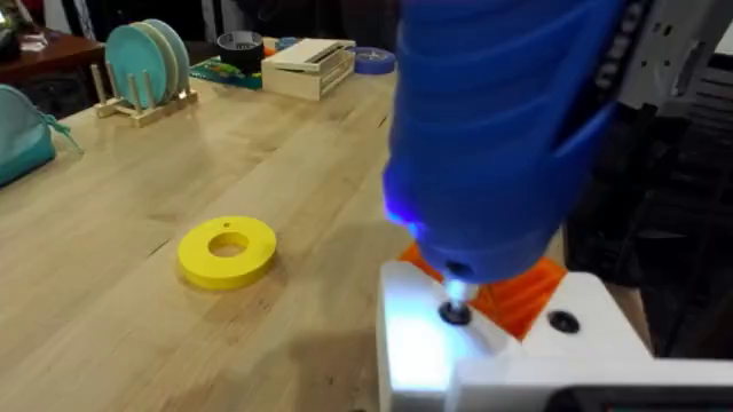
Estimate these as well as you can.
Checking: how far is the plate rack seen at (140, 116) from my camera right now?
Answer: In camera coordinates, the plate rack seen at (140, 116) has a depth of 0.609 meters.
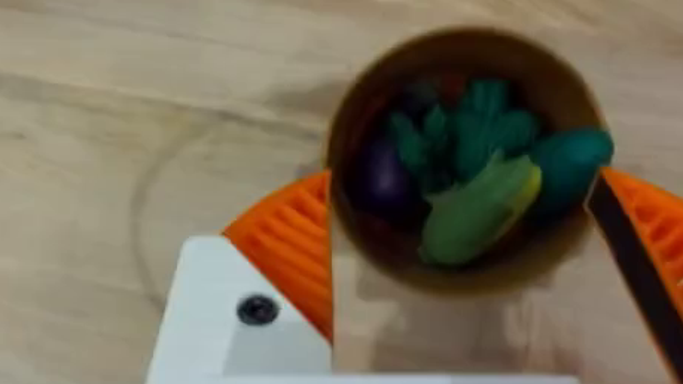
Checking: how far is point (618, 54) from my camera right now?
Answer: In camera coordinates, point (618, 54) has a depth of 0.375 meters.
